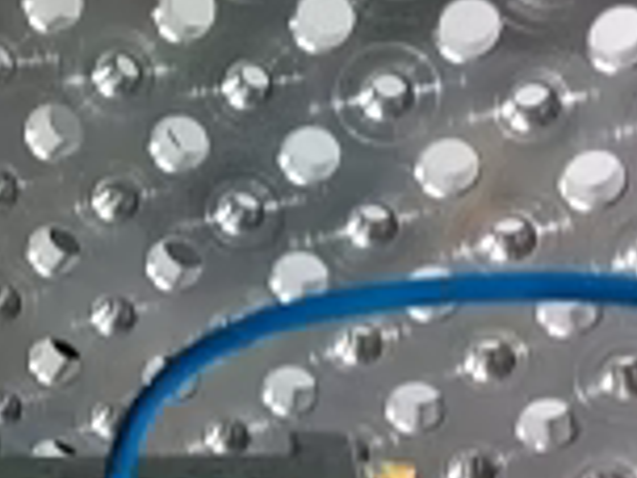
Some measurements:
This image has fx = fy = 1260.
**What distance is point <471, 119> from the camera at? I need it in mm. Leave out the unit.**
188

**At what distance from the camera does point <73, 48> appear? I need it in mm. Leave out the unit.**
190

**Distance from point <534, 98> to point <471, 119>? I need it in mm. Leave out the unit.**
9

**What's the camera's distance to point <391, 392>? I need it in mm. Leave out the unit.**
205

**Let me know the depth of point <450, 211>. I need it in mm. Leave out the unit.**
193

**Point <442, 73> — depth? I need it in mm. Leave out the unit.**
187

**Distance of point <534, 98> from the lens? I need it in mm. Leave out the unit.**
187

